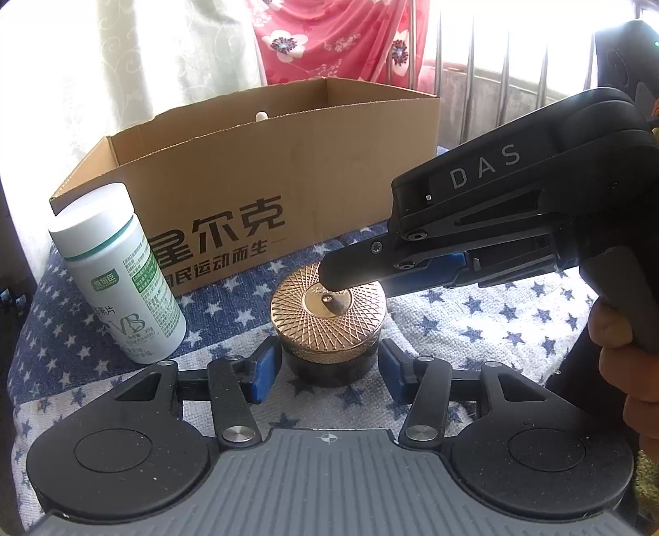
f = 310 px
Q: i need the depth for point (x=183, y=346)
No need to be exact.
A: 18 centimeters
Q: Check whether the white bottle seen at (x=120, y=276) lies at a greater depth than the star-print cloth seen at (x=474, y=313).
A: no
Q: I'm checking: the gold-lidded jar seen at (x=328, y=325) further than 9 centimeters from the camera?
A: yes
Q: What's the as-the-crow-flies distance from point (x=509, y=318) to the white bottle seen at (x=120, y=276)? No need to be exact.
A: 25 centimeters
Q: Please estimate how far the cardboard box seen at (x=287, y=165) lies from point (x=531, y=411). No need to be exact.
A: 18 centimeters
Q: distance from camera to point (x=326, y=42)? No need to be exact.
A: 110 centimeters
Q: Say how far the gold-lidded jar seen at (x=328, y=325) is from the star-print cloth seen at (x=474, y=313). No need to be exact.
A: 13 centimeters
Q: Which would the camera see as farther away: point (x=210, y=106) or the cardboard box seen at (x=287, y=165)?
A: point (x=210, y=106)
